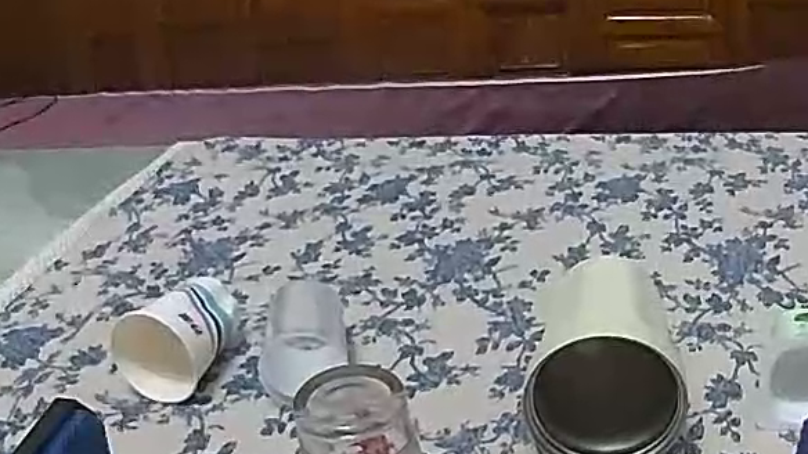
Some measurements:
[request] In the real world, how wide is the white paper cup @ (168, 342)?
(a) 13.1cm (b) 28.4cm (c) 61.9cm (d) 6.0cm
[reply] d
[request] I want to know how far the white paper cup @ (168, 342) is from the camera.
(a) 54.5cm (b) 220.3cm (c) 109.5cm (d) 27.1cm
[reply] a
